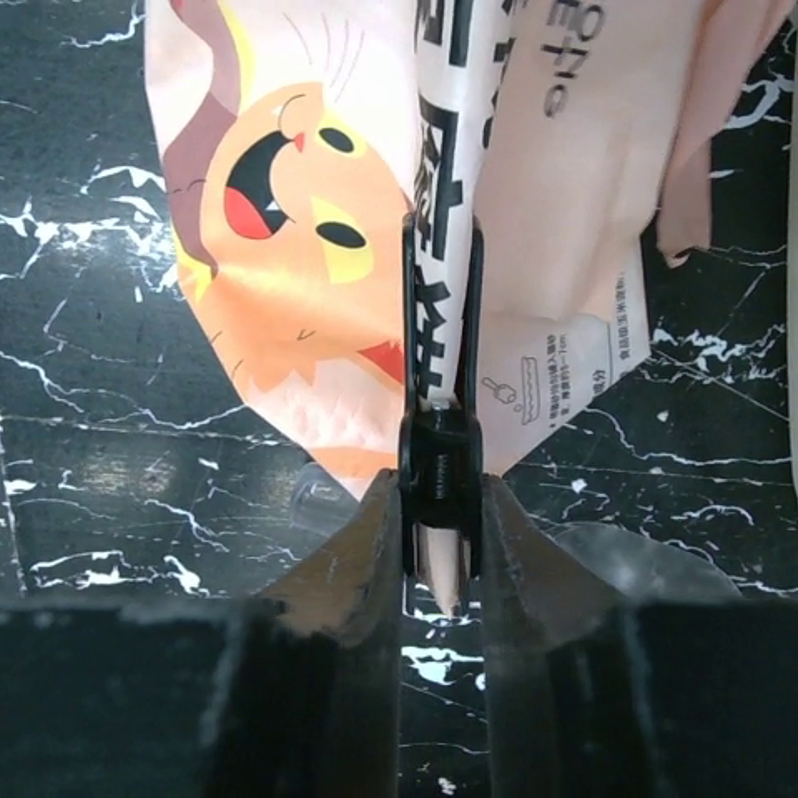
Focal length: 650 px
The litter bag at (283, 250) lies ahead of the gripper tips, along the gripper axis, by 2.7 in.
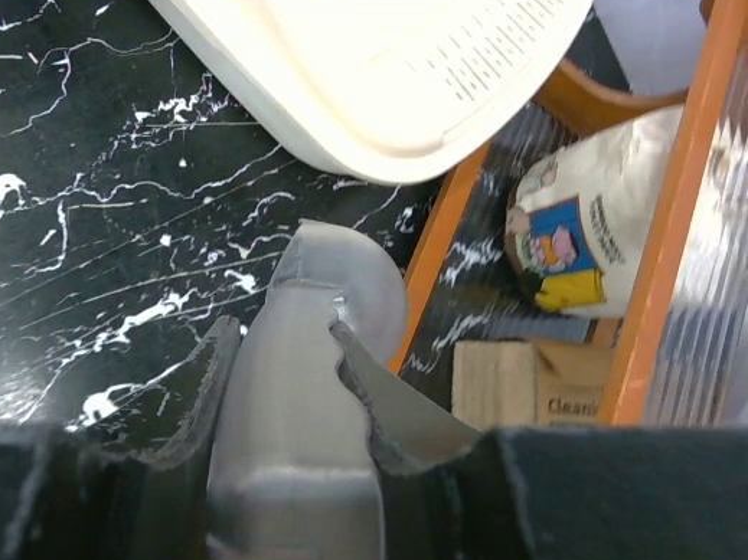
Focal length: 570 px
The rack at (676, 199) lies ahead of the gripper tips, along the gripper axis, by 4.8 in.
